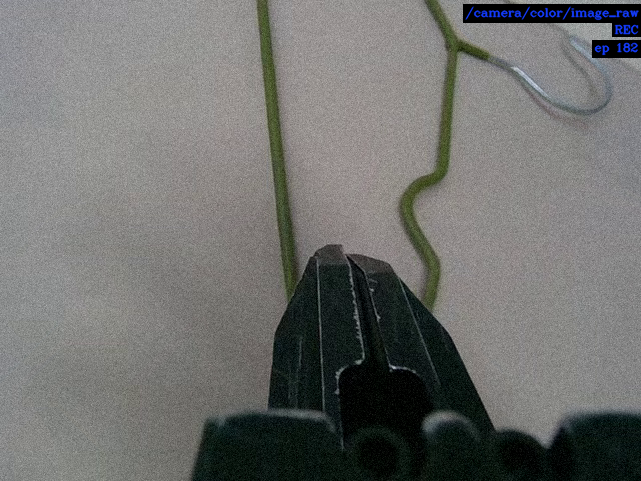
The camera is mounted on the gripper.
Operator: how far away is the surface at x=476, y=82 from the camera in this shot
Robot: That's 167 mm.
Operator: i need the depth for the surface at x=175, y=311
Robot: Roughly 96 mm from the viewpoint.
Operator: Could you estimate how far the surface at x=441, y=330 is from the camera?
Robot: Somewhere near 66 mm.
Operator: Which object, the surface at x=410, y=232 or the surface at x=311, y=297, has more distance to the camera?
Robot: The surface at x=410, y=232, it's more distant.
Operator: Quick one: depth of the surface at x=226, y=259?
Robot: 105 mm from the camera.
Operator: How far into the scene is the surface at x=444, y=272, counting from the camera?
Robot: It's 126 mm away.
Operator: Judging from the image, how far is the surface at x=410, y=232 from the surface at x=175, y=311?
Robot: Somewhere around 75 mm.
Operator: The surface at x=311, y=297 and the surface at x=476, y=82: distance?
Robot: 141 mm or so.
